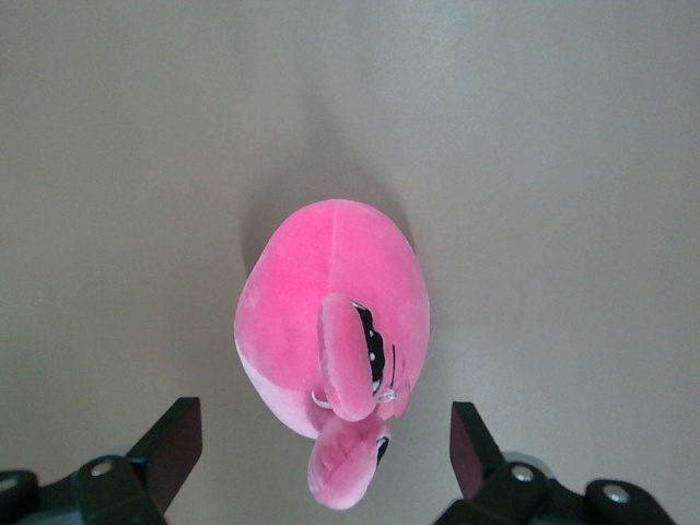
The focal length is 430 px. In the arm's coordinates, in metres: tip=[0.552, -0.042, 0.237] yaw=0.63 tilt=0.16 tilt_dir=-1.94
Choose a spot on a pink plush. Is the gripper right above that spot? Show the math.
Pink plush: at (331, 323)
Going straight down, the gripper lands at: (342, 381)
Offset right in the picture ≈ -0.008 m
Offset up in the picture ≈ 0.025 m
Picture right, in the arm's axes = (cos(yaw), sin(yaw)) = (cos(0.63), sin(0.63)) = (0.808, 0.589)
Picture up, in the arm's axes = (-sin(yaw), cos(yaw)) = (-0.589, 0.808)
Move = offset right * picture right + offset up * picture up = -0.008 * (0.808, 0.589) + 0.025 * (-0.589, 0.808) = (-0.021, 0.015) m
New position = tip + move = (0.552, -0.042) + (-0.021, 0.015) = (0.531, -0.027) m
Distance to move = sqrt((-0.021)^2 + 0.015^2) = 0.026 m
Lined up (within 0.02 m)? 0.026 >= 0.02, so no
